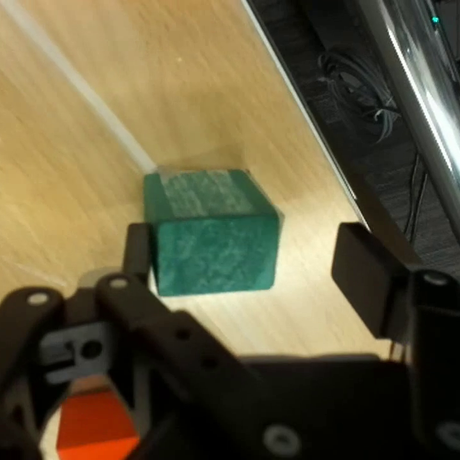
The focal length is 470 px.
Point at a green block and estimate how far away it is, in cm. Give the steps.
Position in the image: (214, 256)
Endpoints: (152, 235), (280, 227)
Span in the image = √((280 − 152)² + (235 − 227)²) = 128 px
Real span ≈ 4.0 cm
Distance from the camera = focal length × real span ÷ span in the image = 470 × 4.0 ÷ 128 = 14.7 cm
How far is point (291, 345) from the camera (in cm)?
21.5
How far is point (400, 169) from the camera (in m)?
1.144
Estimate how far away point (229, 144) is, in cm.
17.0
